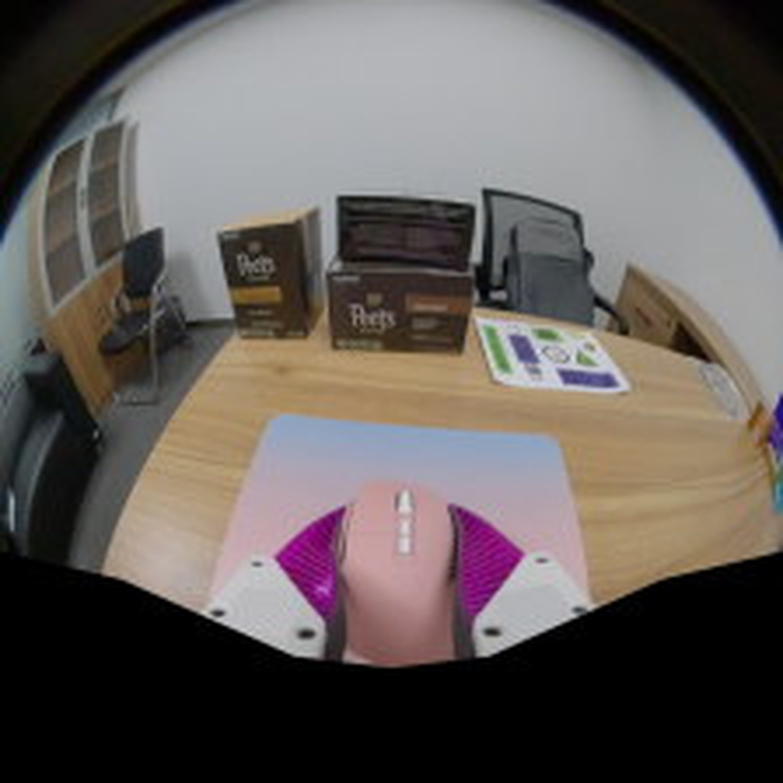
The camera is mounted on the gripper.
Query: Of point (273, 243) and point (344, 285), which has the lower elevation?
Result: It's point (344, 285).
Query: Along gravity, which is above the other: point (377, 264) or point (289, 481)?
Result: Point (377, 264) is higher.
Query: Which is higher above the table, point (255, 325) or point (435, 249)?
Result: Point (435, 249) is higher.
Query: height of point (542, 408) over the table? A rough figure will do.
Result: Its height is 0 in.
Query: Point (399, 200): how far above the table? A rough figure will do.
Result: It's 7 in up.
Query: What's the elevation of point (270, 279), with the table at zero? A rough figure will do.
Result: It's 3 in up.
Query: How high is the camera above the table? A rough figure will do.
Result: It's 8 in up.
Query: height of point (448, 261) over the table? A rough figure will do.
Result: It's 4 in up.
